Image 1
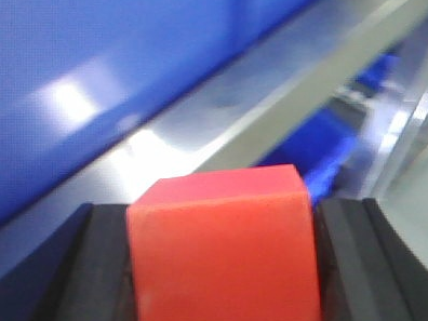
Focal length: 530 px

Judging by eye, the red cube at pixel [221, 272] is 0.10 meters from the camera.
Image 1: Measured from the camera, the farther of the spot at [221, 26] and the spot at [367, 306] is the spot at [221, 26].
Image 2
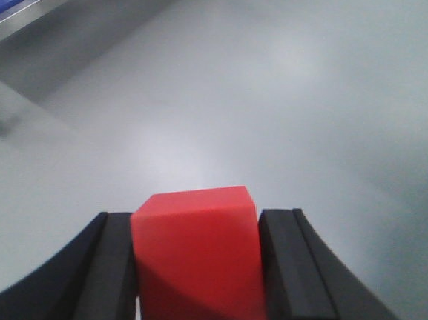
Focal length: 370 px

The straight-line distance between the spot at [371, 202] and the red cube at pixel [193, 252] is 1.30 meters.
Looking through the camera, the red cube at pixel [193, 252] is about 0.10 meters away.
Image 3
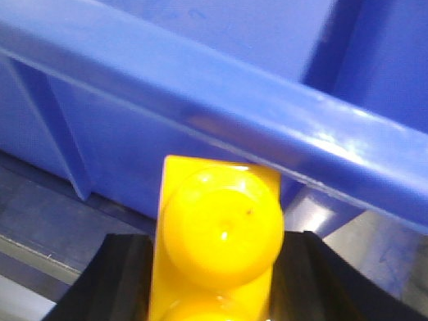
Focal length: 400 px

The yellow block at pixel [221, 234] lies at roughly 0.08 meters from the camera.
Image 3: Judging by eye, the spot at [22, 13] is 0.11 meters from the camera.
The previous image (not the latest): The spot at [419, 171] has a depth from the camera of 1.36 meters.
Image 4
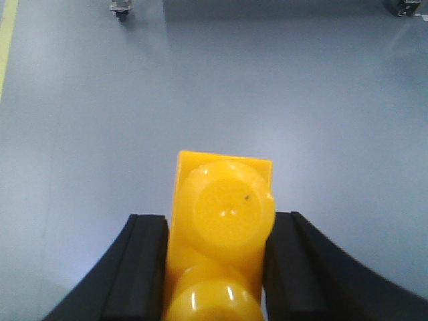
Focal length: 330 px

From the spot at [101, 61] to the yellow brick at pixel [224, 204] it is 1.43 meters.
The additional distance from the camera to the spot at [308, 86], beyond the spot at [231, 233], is 1.38 meters.
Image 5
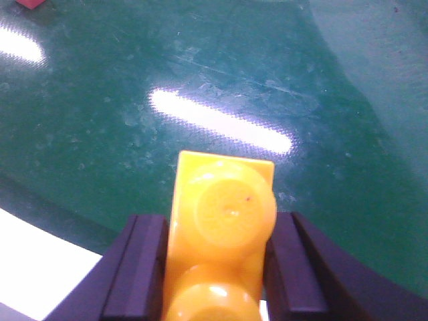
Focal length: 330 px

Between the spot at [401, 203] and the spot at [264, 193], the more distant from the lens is the spot at [401, 203].
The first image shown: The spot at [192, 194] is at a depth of 0.11 meters.
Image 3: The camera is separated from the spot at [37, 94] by 0.15 meters.
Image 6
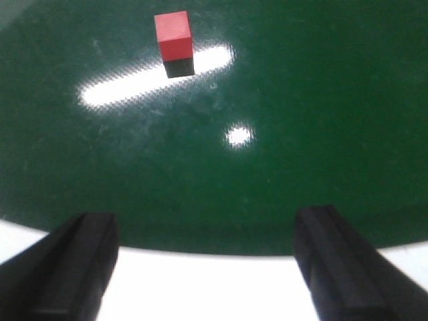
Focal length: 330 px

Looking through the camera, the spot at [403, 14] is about 0.38 meters away.
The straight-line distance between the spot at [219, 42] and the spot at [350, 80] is 0.15 meters.
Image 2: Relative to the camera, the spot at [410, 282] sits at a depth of 1.13 meters.
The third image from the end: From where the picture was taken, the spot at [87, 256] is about 1.05 meters away.
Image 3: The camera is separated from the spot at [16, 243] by 0.23 meters.
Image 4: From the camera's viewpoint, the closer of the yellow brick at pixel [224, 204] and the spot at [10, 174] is the yellow brick at pixel [224, 204].
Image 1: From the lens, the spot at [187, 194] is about 0.11 meters away.
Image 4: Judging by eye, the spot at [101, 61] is 1.40 meters from the camera.
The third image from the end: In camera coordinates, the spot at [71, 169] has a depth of 1.17 meters.
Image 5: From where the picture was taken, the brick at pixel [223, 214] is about 0.09 meters away.
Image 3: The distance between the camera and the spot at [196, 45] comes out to 0.11 meters.
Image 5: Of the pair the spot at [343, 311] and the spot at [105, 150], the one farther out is the spot at [105, 150].
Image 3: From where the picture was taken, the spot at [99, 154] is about 0.19 meters away.
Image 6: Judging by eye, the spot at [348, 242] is 0.09 meters from the camera.
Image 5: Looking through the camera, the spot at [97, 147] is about 0.37 meters away.
